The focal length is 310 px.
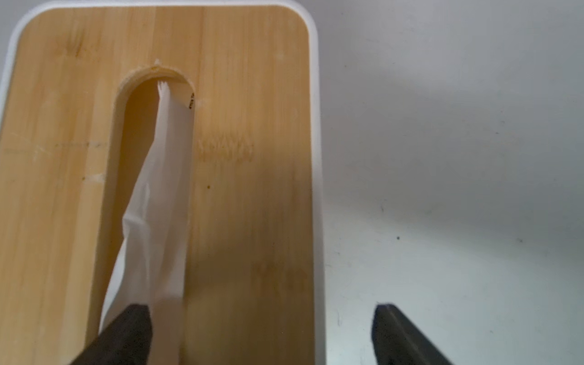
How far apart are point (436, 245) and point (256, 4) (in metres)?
0.173

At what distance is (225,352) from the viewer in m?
0.096

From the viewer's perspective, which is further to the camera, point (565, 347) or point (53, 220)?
point (565, 347)

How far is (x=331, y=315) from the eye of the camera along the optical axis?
0.660ft

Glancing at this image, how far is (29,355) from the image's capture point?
9.3cm

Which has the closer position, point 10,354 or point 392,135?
point 10,354

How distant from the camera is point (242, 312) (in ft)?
0.319

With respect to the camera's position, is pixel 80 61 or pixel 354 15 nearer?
pixel 80 61

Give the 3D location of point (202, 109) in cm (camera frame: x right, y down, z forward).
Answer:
(-3.2, -2.4, 10.3)

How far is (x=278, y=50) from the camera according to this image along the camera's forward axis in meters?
0.108

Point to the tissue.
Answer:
(156, 197)

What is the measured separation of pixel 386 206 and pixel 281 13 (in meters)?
0.135

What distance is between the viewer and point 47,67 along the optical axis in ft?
0.332

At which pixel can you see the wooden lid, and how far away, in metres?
[247, 158], 0.103 metres

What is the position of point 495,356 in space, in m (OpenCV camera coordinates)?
(0.120, 0.095, 0.211)

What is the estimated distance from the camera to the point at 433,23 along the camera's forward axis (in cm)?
21.0

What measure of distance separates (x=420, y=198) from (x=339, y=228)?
55 mm

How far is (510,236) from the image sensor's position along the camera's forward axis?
0.213 meters
